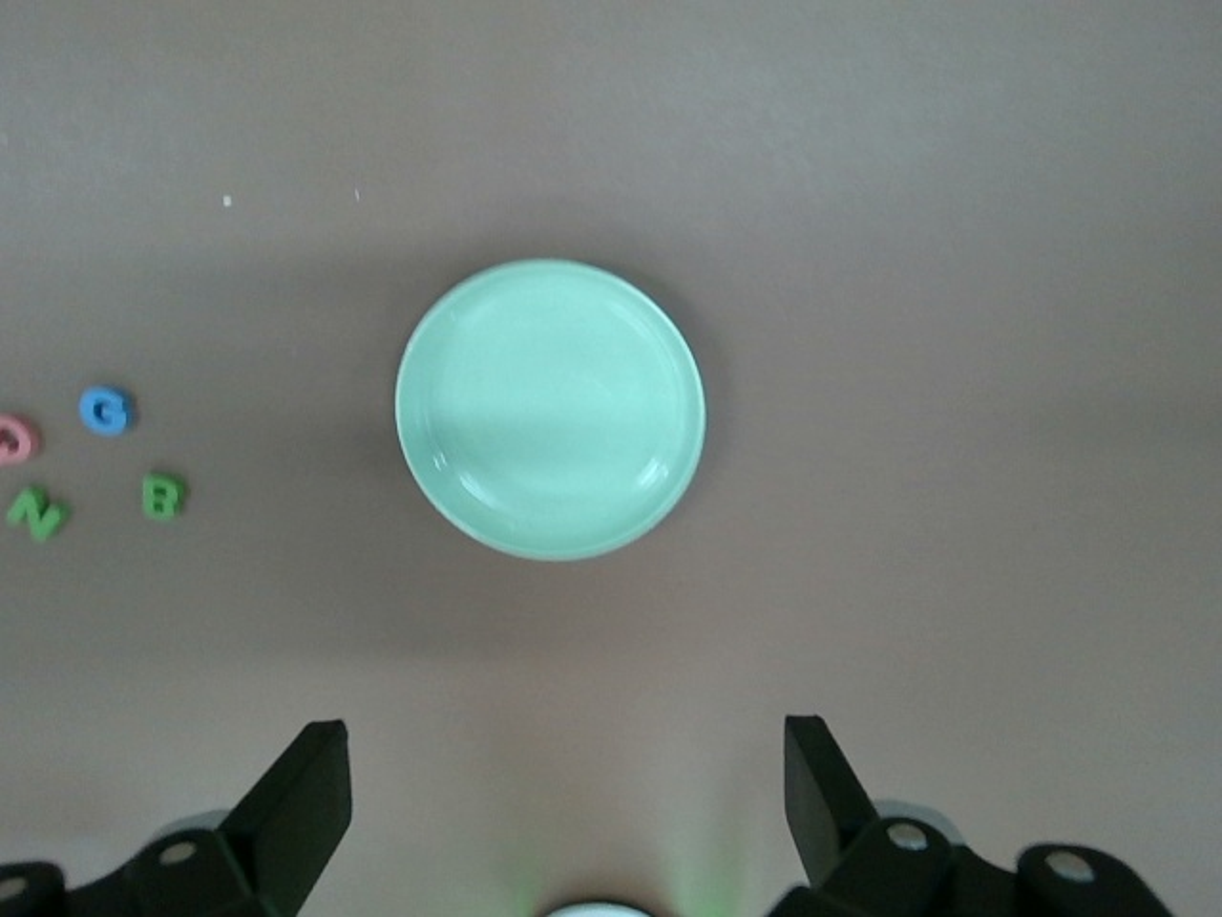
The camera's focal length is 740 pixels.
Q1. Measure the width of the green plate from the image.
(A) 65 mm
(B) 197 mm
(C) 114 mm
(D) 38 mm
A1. B

